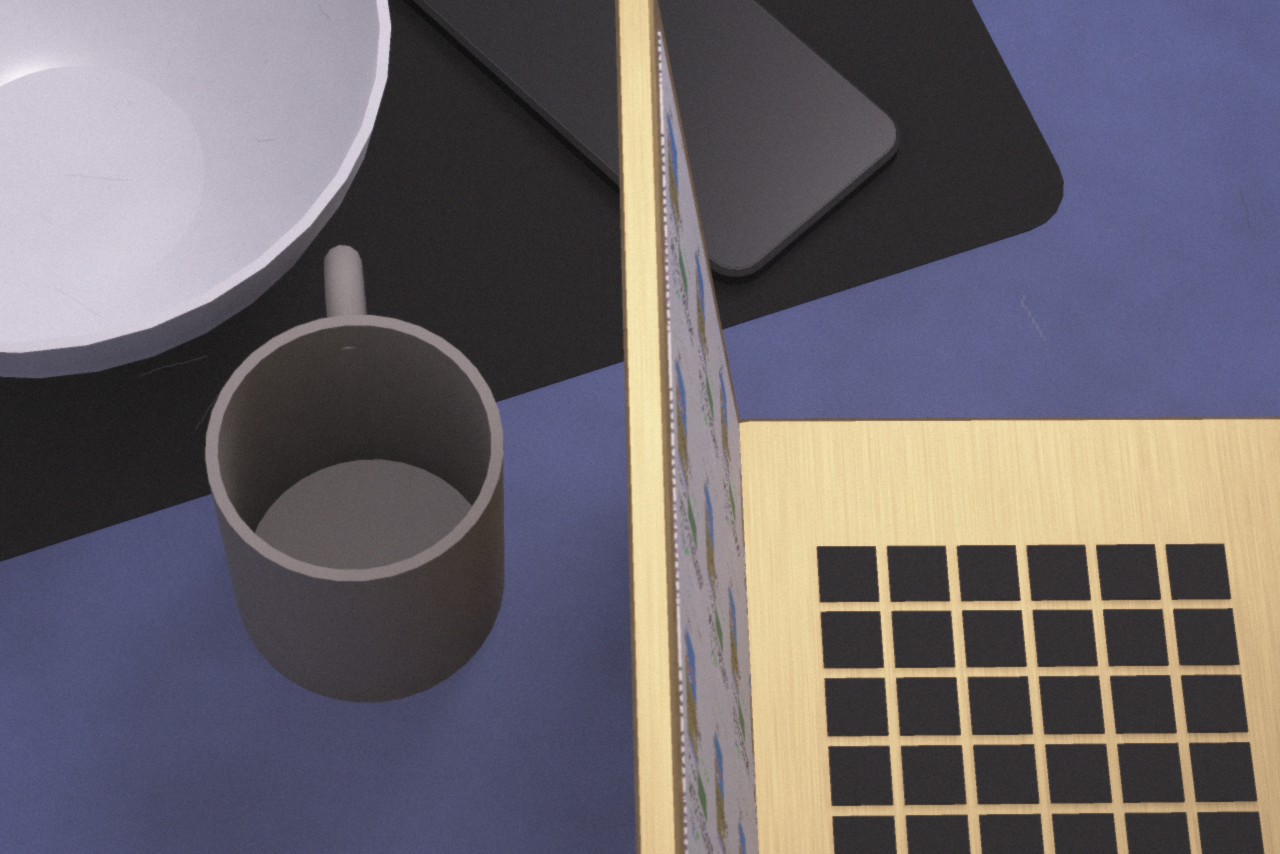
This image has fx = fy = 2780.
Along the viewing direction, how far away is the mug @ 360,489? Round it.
Roughly 76 centimetres.

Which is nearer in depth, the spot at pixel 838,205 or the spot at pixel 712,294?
The spot at pixel 712,294.

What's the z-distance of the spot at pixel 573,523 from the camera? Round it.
Roughly 76 centimetres.

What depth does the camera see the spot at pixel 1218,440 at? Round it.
Roughly 77 centimetres.

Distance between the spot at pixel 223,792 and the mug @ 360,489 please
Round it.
Roughly 9 centimetres.

